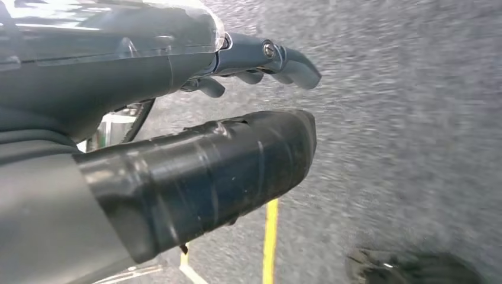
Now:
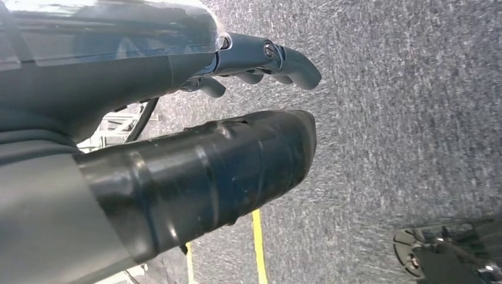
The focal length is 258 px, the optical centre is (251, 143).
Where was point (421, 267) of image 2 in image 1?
out of view
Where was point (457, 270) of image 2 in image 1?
out of view
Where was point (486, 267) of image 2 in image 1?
out of view
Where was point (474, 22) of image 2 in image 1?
out of view
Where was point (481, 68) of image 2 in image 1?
out of view
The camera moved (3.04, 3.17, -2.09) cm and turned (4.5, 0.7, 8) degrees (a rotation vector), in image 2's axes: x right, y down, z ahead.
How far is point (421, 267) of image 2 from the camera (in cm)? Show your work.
Same point in image 1: out of view, so can't triangulate
Depth ≈ 27.0 cm
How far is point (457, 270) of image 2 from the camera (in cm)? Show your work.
Same point in image 1: out of view, so can't triangulate
Depth ≈ 24.7 cm
